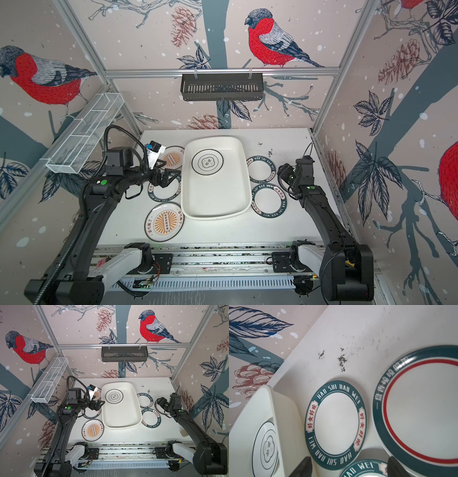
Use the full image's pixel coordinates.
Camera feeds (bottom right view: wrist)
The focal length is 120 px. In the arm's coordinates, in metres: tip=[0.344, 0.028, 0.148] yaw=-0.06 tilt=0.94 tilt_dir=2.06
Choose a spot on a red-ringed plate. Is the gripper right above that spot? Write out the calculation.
Red-ringed plate: at (441, 410)
Going straight down, the gripper lands at: (392, 446)
Gap right in the image ≈ 0.072 m
Gap up in the image ≈ 0.048 m
Image right, in the arm's axes = (cos(yaw), sin(yaw)) = (cos(-0.06), sin(-0.06)) = (0.998, -0.060)
Image up, in the arm's axes = (-sin(yaw), cos(yaw)) = (0.060, 0.998)
Move = gap right × image right + gap up × image up = 0.072 × (0.998, -0.060) + 0.048 × (0.060, 0.998) = (0.075, 0.044) m
Target = tip + move = (0.344, 0.028) + (0.075, 0.044) = (0.419, 0.072) m
Length of the move = √(0.075² + 0.044²) = 0.087 m
Lined up (within 0.02 m)? 0.087 ≥ 0.02, so no
